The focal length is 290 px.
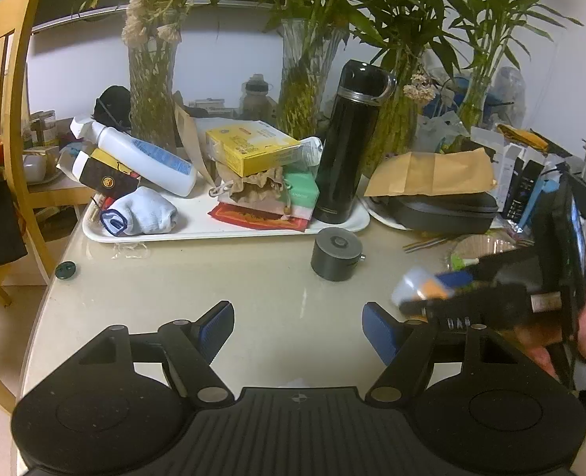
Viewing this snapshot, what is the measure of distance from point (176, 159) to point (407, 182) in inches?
13.84

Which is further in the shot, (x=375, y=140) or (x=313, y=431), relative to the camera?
(x=375, y=140)

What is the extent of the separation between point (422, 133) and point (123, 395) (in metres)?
0.754

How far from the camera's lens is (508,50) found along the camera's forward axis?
50.5 cm

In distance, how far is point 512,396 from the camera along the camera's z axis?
46 millimetres

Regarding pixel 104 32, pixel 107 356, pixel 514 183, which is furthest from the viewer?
pixel 104 32

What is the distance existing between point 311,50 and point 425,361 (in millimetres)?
460

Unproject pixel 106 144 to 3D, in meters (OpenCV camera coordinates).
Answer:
(-0.276, -0.138, 0.354)

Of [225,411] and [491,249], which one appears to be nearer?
[225,411]

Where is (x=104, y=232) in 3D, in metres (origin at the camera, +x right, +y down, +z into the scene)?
(-0.248, -0.008, 0.328)

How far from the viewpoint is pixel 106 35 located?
2.155ft

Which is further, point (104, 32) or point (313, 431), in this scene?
point (104, 32)

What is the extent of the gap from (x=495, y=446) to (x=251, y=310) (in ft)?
0.911

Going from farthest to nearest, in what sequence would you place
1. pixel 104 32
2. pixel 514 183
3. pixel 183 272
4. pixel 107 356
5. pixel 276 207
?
pixel 104 32 > pixel 514 183 > pixel 276 207 > pixel 183 272 > pixel 107 356

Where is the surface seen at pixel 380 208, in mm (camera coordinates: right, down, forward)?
(149, -50, 486)

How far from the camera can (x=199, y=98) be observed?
2.924 ft

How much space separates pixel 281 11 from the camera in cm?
37.6

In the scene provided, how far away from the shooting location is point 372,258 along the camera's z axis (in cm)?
39.9

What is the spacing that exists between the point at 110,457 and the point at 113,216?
34.7 centimetres

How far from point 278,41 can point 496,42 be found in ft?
2.268

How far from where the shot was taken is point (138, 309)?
269mm

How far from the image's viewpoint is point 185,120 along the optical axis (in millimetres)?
402

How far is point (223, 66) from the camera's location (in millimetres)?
847
